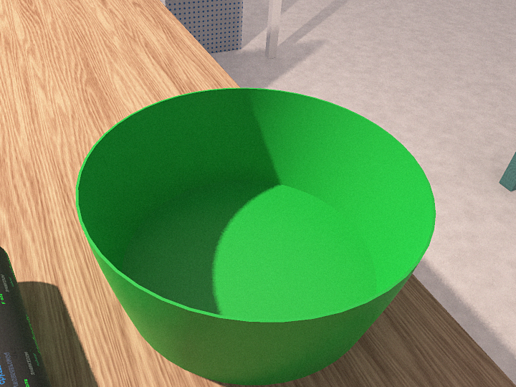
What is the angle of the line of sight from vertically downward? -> approximately 49°
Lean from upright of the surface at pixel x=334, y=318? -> approximately 5°
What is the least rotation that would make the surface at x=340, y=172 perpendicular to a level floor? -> approximately 10°
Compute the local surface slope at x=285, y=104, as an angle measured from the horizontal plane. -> approximately 85°
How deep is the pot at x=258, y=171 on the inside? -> approximately 9cm
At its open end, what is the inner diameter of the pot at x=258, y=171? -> approximately 22cm
